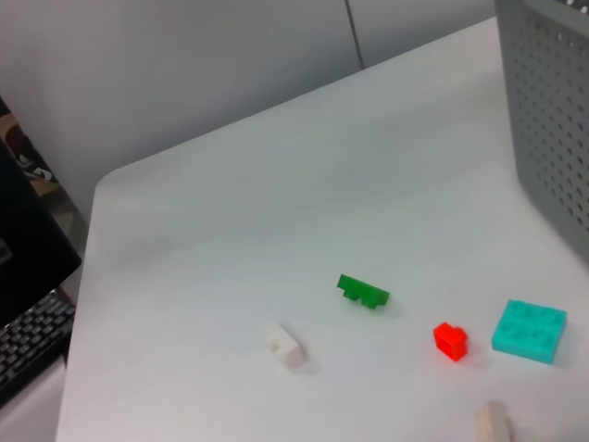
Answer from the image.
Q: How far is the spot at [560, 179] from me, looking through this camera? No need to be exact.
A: 324 millimeters
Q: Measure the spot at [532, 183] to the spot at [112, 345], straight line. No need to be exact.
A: 321 millimeters
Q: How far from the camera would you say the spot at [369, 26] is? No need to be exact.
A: 657 millimeters
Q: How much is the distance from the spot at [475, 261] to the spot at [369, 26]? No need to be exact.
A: 383 millimeters
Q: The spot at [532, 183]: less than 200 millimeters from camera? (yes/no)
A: No
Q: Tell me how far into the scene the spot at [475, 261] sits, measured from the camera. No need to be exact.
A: 372 millimeters
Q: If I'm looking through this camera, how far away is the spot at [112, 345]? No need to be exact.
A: 426 millimeters
